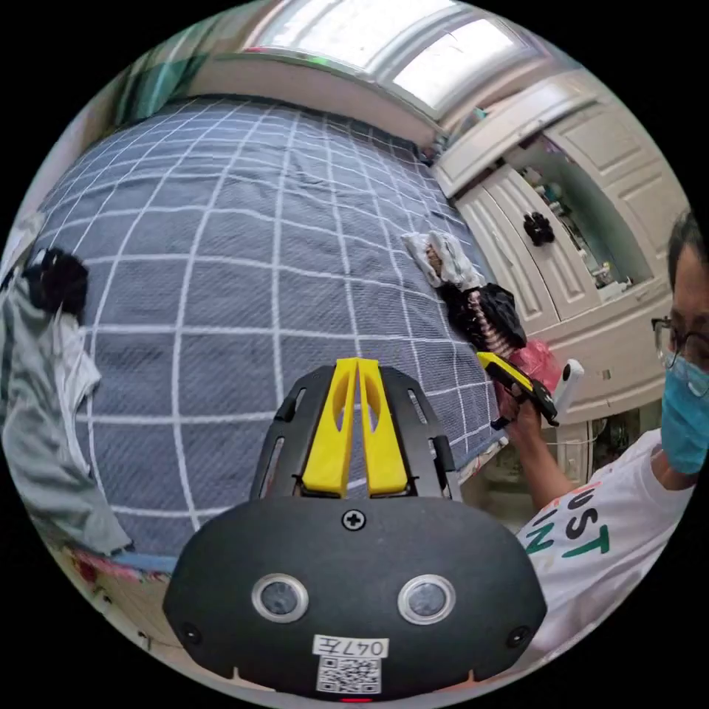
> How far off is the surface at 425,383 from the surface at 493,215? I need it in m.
1.369 m.
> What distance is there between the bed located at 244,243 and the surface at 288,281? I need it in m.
0.170 m.
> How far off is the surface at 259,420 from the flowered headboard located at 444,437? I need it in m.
This image doesn't seem to have a flowered headboard in it.
